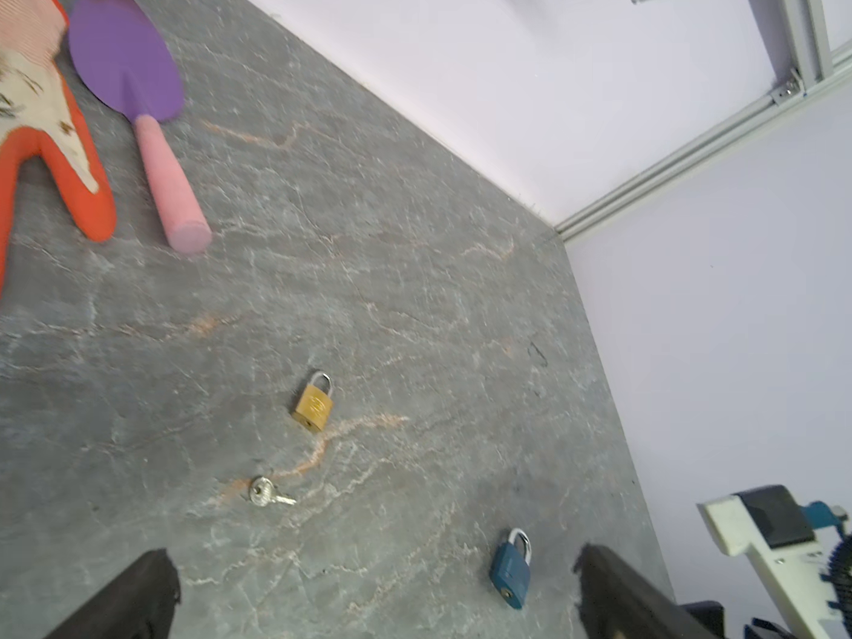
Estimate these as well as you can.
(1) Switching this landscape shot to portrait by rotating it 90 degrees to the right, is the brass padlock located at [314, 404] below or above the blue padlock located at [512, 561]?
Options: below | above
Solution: above
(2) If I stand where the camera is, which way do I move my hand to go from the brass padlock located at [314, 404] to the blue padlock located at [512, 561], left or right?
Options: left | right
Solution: right
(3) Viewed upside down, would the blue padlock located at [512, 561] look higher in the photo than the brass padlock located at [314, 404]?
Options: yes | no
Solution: yes
